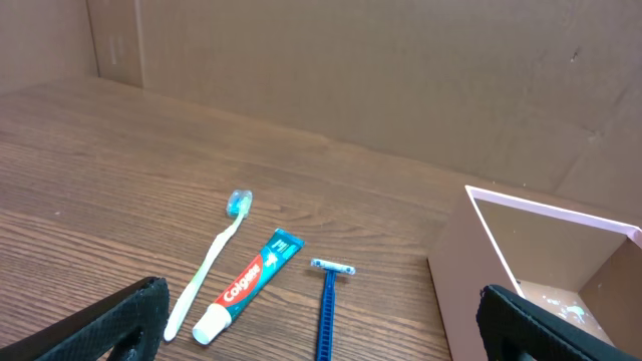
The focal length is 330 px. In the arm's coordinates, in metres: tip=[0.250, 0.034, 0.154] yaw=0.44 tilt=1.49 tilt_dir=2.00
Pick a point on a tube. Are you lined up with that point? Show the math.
Tube: pixel (284, 245)
Spot straight below the gripper: below the picture
Gap right in the picture: about -0.004 m
Gap up in the picture: about 0.191 m
Picture right, in the arm's axes = (cos(yaw), sin(yaw)) = (cos(0.44), sin(0.44)) = (0.905, 0.426)
Picture up, in the arm's axes = (-sin(yaw), cos(yaw)) = (-0.426, 0.905)
Move = gap right * picture right + gap up * picture up = -0.004 * (0.905, 0.426) + 0.191 * (-0.426, 0.905) = (-0.085, 0.171) m
New position = tip + move = (0.250, 0.034) + (-0.085, 0.171) = (0.165, 0.205) m
Length of the move = sqrt((-0.085)^2 + 0.171^2) = 0.191 m
Lined up (within 0.02 m)? 0.191 >= 0.02, so no
